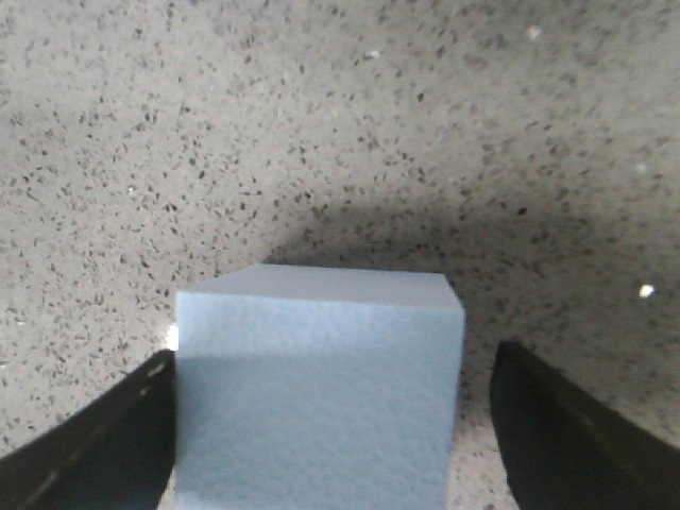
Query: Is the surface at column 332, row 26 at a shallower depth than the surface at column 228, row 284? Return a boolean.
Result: False
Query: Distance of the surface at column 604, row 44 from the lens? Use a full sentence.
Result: In camera coordinates, the surface at column 604, row 44 has a depth of 15.0 cm.
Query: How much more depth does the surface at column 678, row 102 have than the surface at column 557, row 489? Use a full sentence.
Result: Behind the surface at column 557, row 489, at a greater camera distance, sits the surface at column 678, row 102, by 6.1 cm.
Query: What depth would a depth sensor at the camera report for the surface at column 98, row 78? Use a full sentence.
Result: From the viewpoint of this photo, the surface at column 98, row 78 is 17.2 cm away.
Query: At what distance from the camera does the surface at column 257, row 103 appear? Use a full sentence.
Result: From the viewpoint of this photo, the surface at column 257, row 103 is 16.5 cm away.
